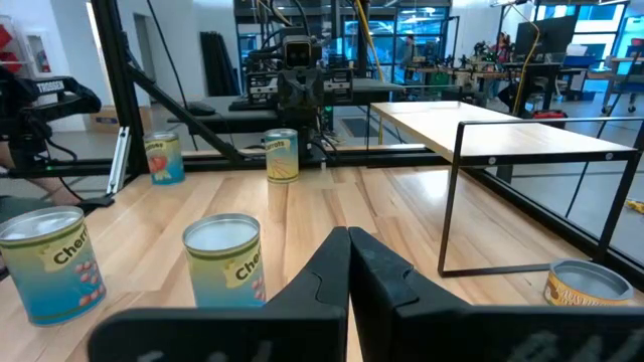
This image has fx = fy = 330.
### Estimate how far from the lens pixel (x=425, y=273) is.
Approximately 38.5 cm.

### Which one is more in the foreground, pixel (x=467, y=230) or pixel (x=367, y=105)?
Pixel (x=467, y=230) is in front.

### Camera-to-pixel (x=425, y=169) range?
Roughly 73.9 cm.

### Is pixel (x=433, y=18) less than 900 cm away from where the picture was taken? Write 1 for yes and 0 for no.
1

